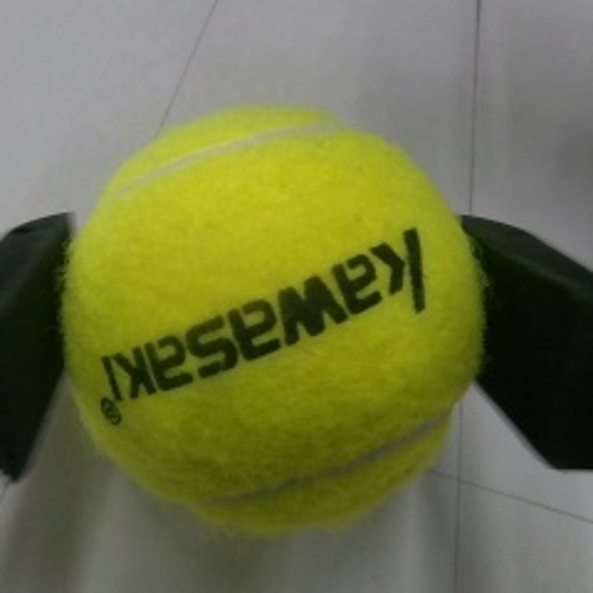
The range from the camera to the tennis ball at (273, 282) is 56 mm.
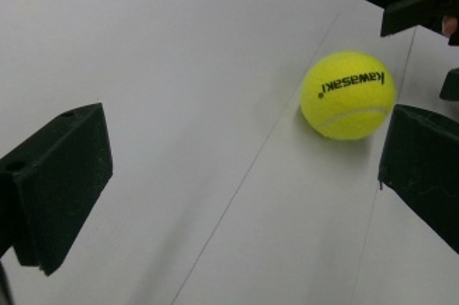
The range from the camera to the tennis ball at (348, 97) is 203 mm.
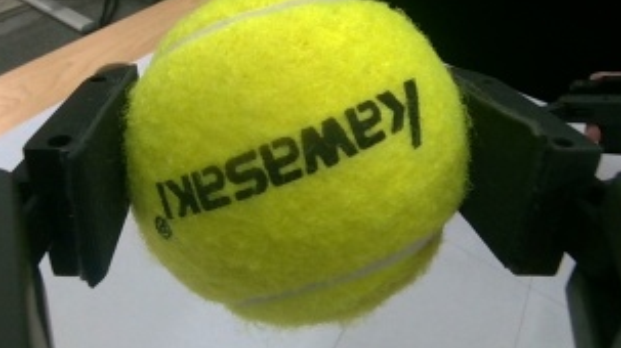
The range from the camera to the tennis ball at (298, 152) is 56 mm.
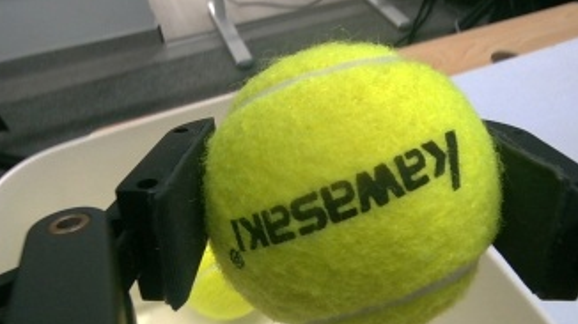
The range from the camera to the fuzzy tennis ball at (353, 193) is 57 mm.
